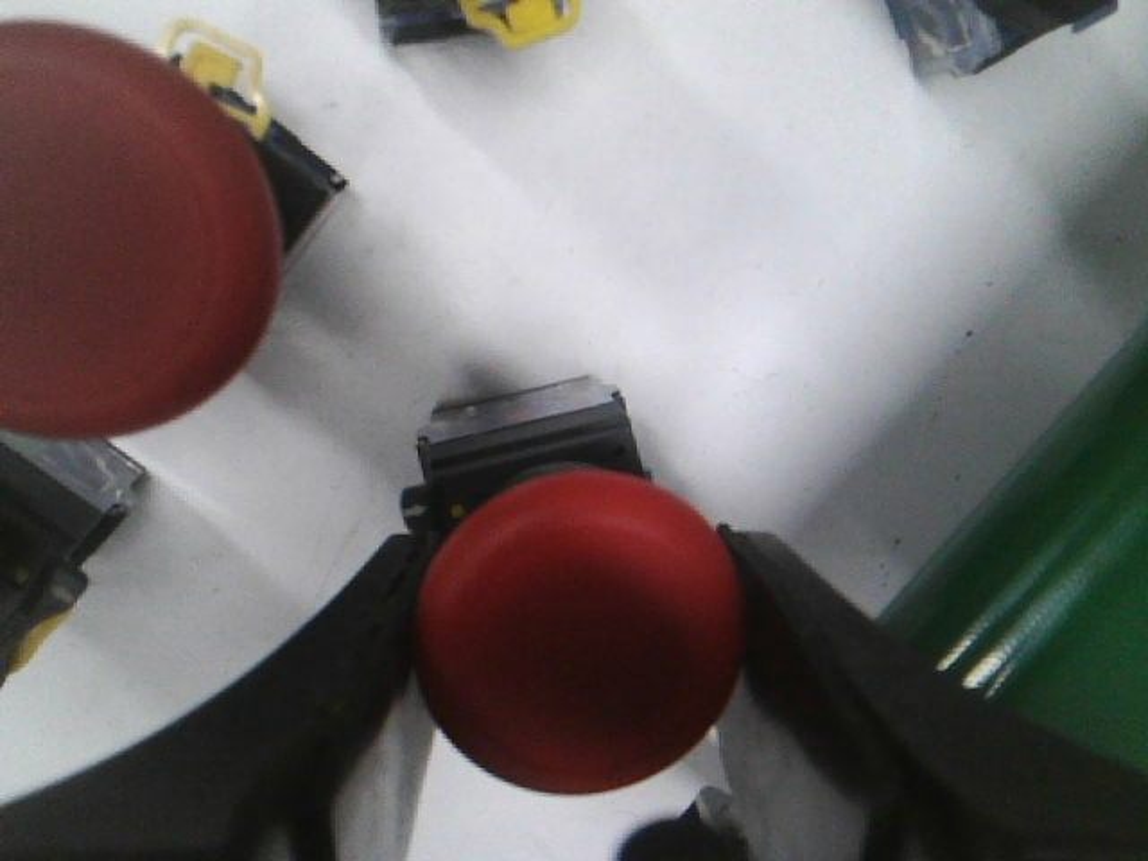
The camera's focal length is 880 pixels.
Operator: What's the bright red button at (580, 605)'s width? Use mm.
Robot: 38mm
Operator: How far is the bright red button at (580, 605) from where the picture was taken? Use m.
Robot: 0.10m
